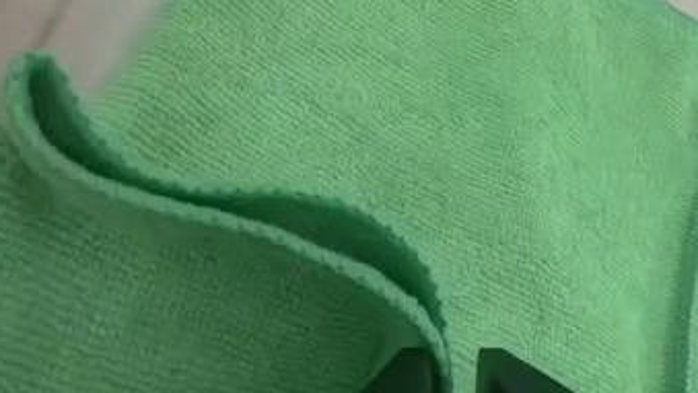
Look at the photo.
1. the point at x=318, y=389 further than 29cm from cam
nope
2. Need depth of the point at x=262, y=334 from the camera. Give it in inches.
Looks like 5.3in.
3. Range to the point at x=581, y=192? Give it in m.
It's about 0.198m away.
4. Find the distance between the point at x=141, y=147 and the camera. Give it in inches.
Estimated at 5.8in.
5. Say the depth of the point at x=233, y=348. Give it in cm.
Estimated at 13.4cm.
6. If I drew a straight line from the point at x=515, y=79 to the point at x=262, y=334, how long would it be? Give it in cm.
approx 11.2cm
